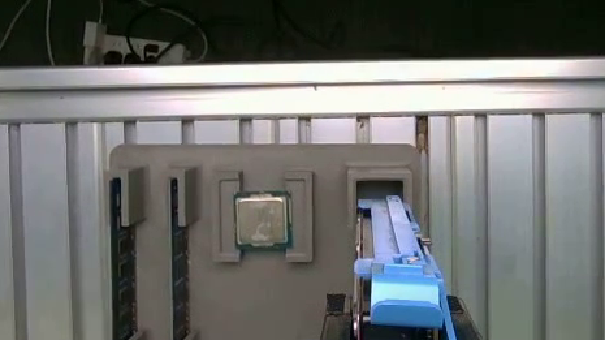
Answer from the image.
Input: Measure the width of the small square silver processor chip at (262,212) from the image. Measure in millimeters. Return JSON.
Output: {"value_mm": 34}
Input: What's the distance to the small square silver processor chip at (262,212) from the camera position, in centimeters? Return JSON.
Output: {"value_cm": 32.8}
